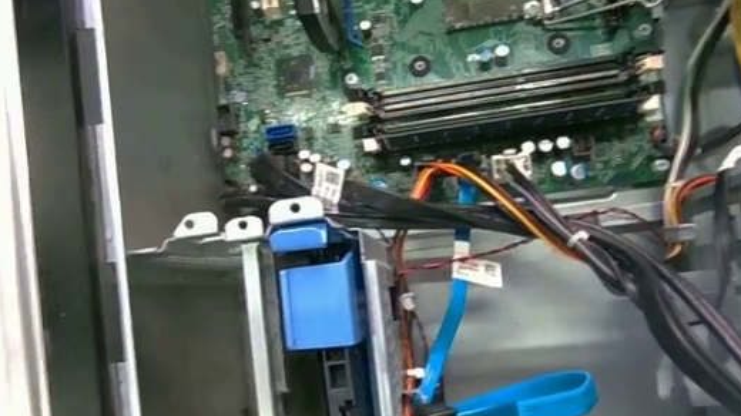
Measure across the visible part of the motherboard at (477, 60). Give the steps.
Real size ≈ 24.1 cm
Endpoints: (215, 60), (660, 60)
Size in pixels = 660 - 215 = 445 px
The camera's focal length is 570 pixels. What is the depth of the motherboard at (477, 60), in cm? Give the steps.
Depth = focal length × real size / size in pixels = 570 × 24.1 / 445 = 30.9 cm
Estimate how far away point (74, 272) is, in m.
0.17
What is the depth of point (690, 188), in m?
0.27
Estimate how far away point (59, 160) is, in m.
0.18
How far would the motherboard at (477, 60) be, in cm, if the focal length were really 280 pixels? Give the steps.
Depth = focal length × real size / size in pixels = 280 × 24.1 / 445 = 15.2 cm
